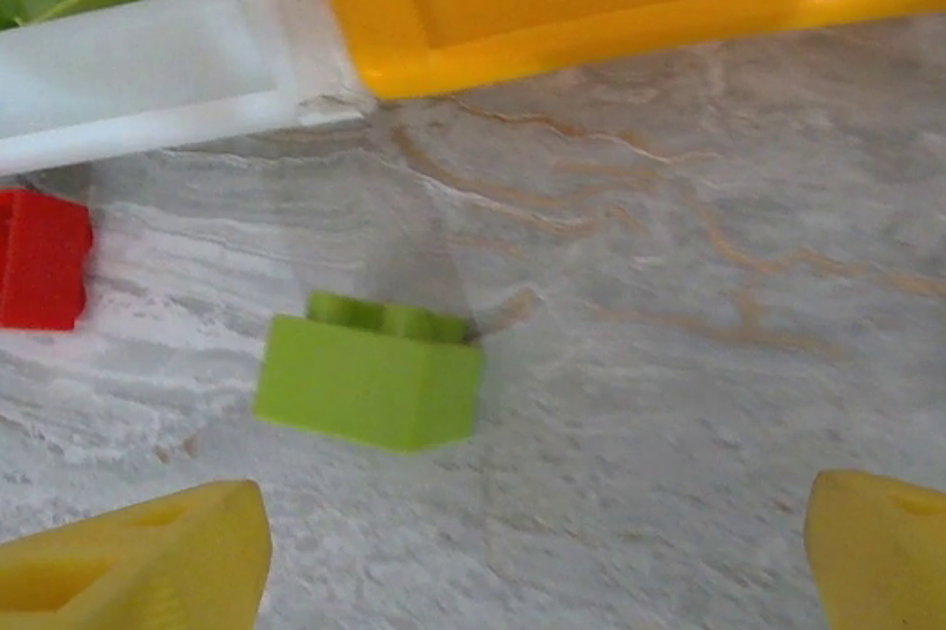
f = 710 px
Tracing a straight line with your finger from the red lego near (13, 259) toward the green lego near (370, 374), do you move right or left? Right
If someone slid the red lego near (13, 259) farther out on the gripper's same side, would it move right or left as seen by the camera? Left
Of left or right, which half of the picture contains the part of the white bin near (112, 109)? Left
